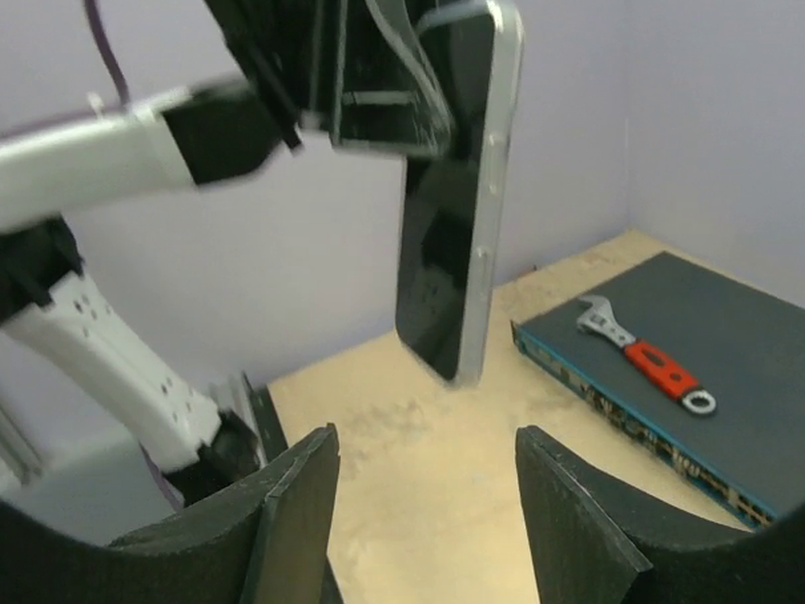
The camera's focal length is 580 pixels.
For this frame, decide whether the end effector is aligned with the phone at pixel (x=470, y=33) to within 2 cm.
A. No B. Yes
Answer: A.
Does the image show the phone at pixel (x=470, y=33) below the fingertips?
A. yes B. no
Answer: B.
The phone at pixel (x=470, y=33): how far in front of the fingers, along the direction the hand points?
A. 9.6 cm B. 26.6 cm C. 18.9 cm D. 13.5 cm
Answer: D.
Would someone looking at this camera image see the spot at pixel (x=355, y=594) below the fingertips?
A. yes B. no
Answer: A.
